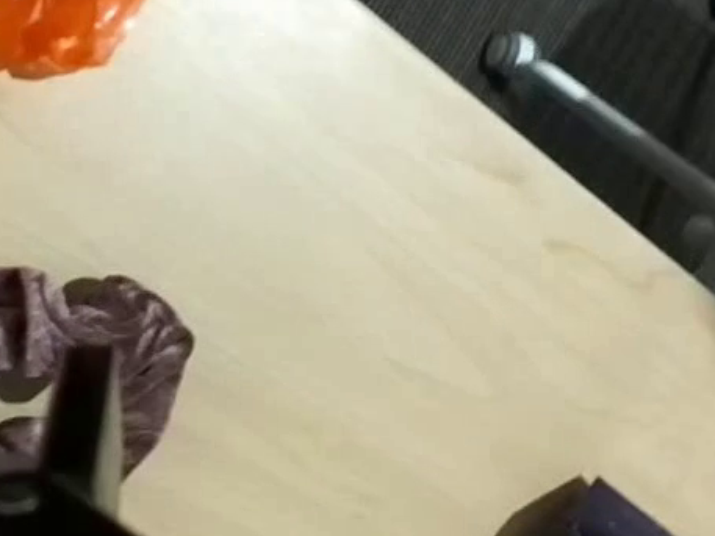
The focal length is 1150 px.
Prompt: The spot at 338,353 and the spot at 38,96: which one is nearer to the camera?
Response: The spot at 38,96

Prompt: Is the spot at 646,189 at a shallower depth than the spot at 305,47?
Response: No

Prompt: Does the spot at 404,69 lie farther from the camera than the spot at 147,403?
Response: Yes

Prompt: The spot at 77,422 is how far from the camera?
Response: 129 millimeters

